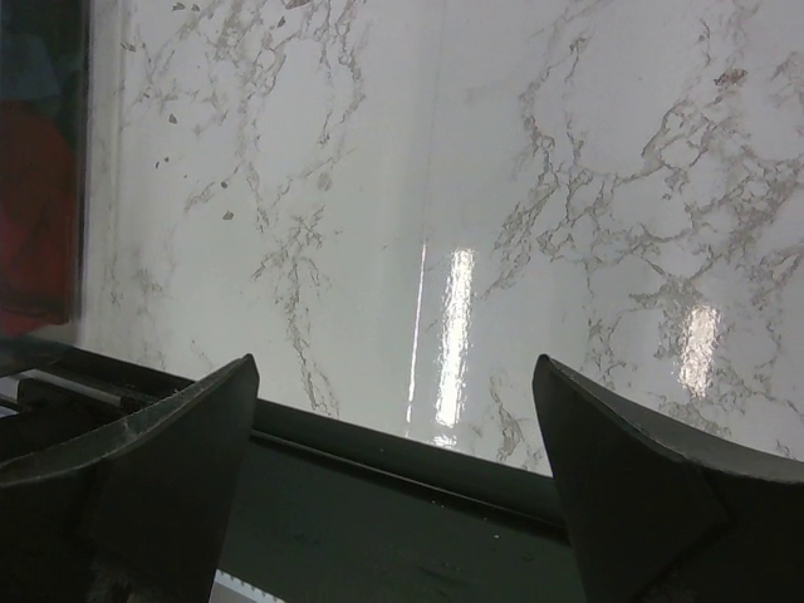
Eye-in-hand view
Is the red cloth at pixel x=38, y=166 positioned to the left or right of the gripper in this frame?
left

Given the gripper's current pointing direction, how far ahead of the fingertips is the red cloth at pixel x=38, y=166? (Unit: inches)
~11.0 inches

